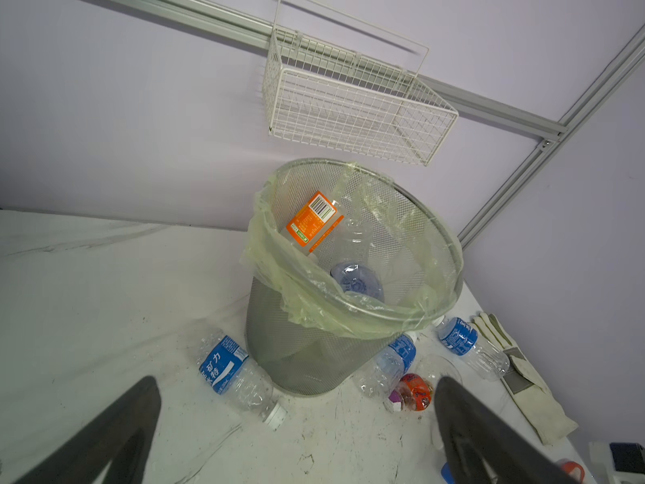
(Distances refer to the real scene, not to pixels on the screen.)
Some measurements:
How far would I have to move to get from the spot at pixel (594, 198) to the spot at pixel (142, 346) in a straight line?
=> About 934 millimetres.
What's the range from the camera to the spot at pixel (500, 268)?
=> About 818 millimetres.
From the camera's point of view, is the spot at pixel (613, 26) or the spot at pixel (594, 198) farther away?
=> The spot at pixel (594, 198).
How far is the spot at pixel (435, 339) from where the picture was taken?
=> About 647 millimetres.
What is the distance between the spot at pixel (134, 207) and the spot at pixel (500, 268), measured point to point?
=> About 958 millimetres.
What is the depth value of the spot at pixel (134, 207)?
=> About 563 millimetres.
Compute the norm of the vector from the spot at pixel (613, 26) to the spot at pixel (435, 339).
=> About 655 millimetres.
